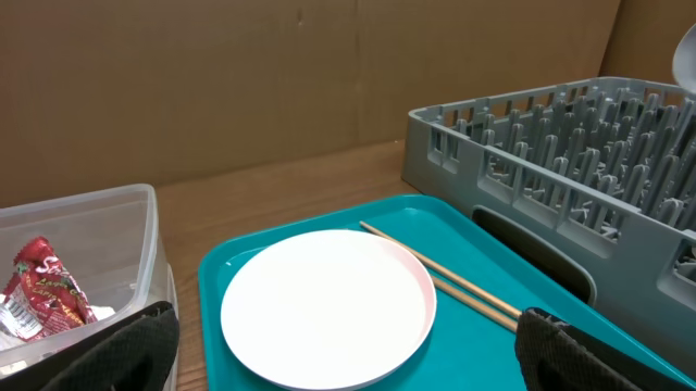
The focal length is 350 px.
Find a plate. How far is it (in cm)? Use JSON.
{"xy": [327, 313], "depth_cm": 31.3}
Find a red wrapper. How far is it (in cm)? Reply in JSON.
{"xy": [47, 304], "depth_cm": 24.4}
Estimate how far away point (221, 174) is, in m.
0.591
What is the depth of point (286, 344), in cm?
28.3
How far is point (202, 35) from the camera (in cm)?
49.9
